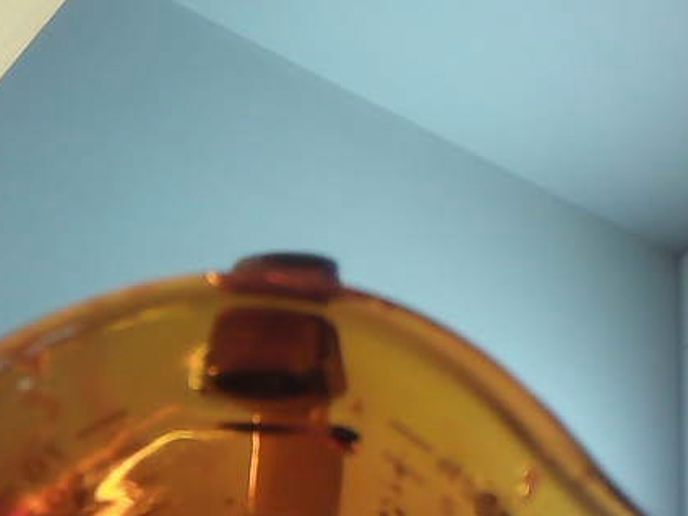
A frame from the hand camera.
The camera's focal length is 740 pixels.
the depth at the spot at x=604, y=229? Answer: 2.73 meters
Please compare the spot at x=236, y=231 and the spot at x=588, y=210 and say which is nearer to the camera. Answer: The spot at x=236, y=231
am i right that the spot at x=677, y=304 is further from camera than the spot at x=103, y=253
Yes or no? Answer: Yes
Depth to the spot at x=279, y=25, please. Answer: 2.48 meters
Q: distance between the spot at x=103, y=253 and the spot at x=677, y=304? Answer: 1.99 meters
